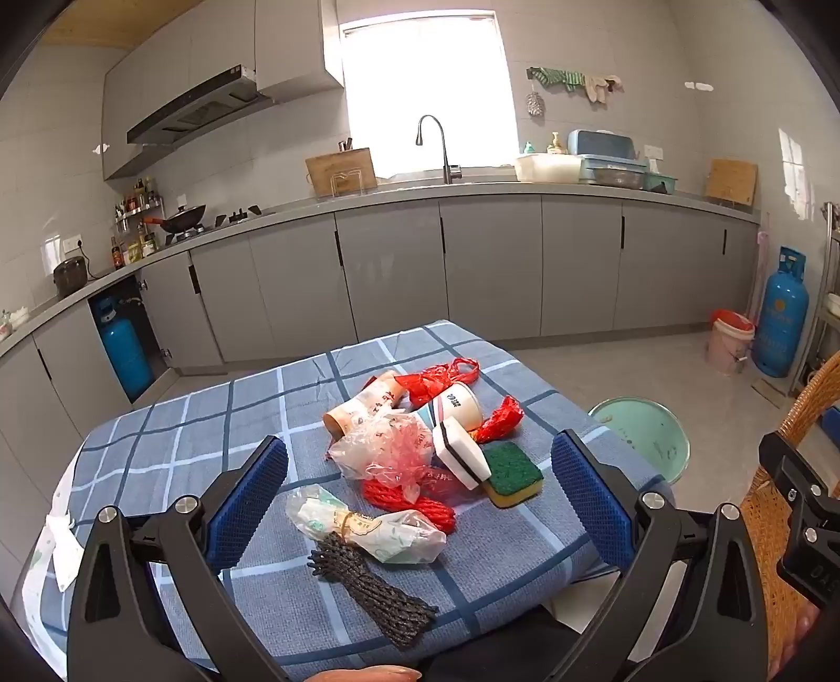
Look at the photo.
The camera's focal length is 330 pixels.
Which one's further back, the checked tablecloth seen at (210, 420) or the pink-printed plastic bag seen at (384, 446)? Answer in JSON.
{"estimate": "checked tablecloth"}
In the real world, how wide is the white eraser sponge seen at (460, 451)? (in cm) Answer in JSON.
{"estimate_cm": 3.5}
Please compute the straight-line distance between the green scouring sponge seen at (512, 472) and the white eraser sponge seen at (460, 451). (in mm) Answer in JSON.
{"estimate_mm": 69}
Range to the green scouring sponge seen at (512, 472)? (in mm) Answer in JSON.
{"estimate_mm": 300}
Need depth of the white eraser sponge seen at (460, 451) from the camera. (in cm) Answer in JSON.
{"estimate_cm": 28.1}
